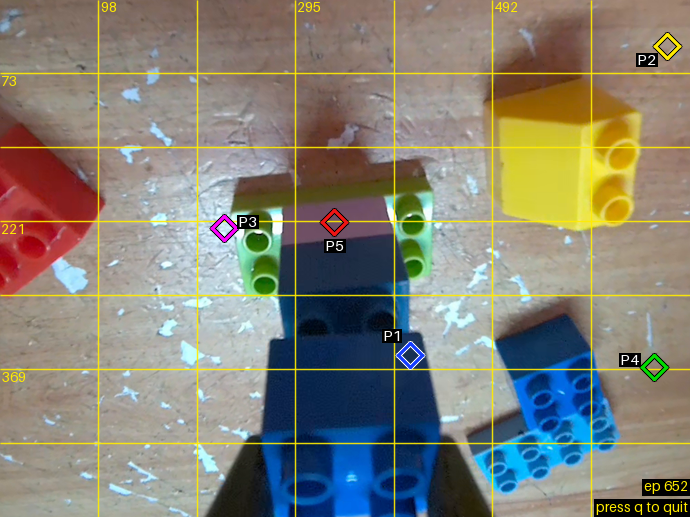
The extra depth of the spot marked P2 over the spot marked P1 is 0.044 m.
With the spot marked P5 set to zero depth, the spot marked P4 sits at 0.089 m.
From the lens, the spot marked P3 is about 0.155 m away.
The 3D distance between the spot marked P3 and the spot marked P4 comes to 0.202 m.
